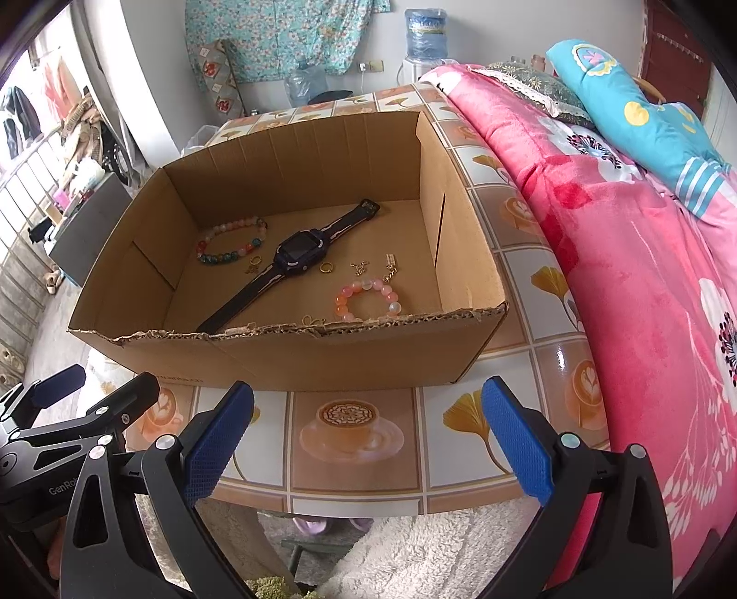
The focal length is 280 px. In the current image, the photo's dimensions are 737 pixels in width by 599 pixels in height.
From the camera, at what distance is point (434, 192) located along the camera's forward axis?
22.3 centimetres

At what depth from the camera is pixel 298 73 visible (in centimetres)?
131.0

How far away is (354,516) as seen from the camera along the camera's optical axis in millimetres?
159

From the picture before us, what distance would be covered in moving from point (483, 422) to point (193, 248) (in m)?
0.374

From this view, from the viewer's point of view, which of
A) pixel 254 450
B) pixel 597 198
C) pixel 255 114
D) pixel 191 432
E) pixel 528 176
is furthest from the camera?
pixel 255 114

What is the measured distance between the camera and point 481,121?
397mm

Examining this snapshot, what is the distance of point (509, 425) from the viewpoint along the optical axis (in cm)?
8.2

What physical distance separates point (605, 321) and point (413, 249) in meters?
0.204

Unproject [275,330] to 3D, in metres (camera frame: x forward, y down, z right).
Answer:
(0.114, 0.011, -0.038)

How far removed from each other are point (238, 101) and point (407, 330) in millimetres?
2101

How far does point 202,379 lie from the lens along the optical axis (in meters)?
0.194

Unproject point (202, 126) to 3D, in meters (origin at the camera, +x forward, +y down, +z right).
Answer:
(1.422, -1.228, -1.120)

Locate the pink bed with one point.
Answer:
(645,300)

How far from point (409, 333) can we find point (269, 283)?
0.186m

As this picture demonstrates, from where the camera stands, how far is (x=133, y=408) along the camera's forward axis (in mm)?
98

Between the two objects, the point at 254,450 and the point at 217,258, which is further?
the point at 217,258

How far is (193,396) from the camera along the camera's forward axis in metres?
0.216

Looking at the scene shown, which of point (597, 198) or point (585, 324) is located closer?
point (585, 324)
